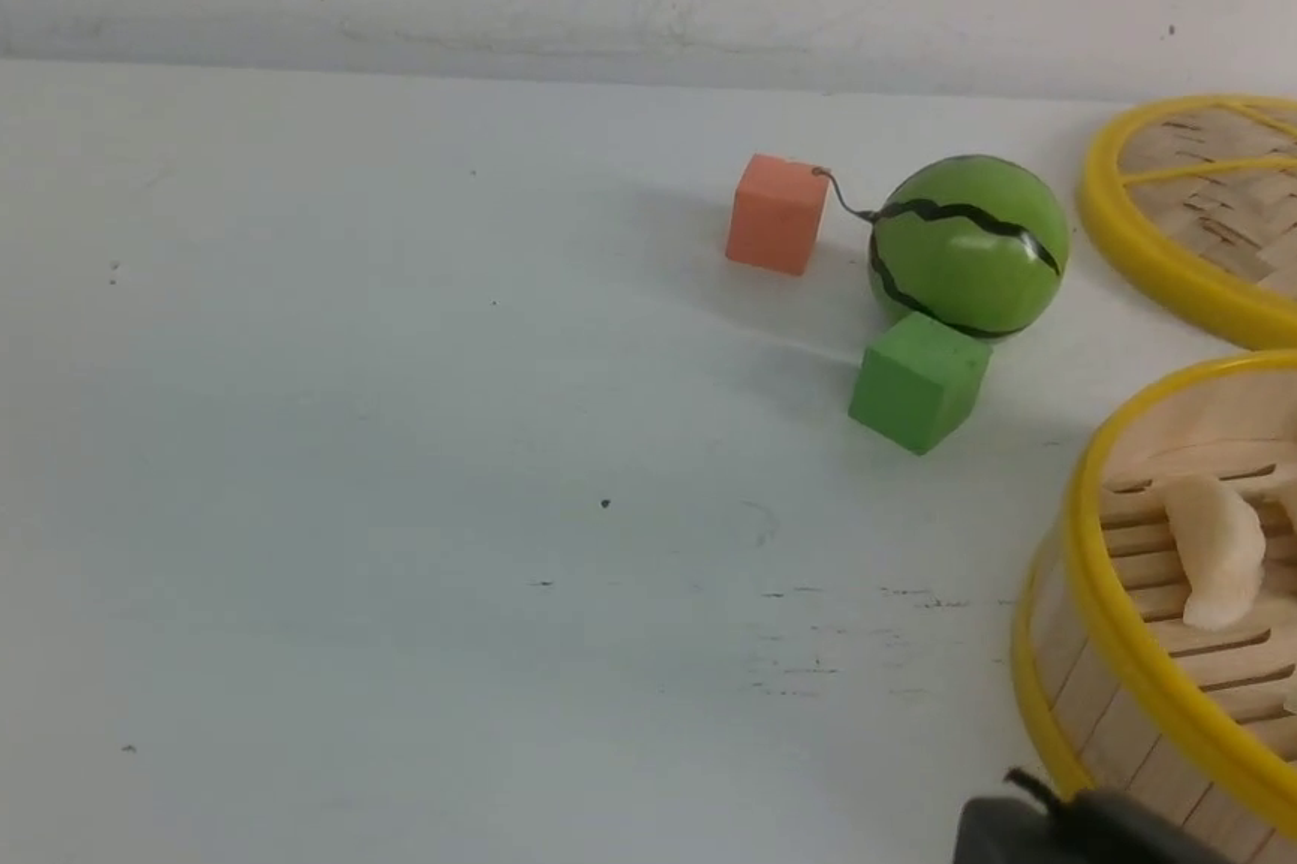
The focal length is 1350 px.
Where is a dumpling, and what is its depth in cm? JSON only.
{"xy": [1213, 518], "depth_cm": 42.3}
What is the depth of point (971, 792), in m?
0.407
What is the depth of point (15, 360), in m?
0.532
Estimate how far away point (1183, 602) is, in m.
0.421
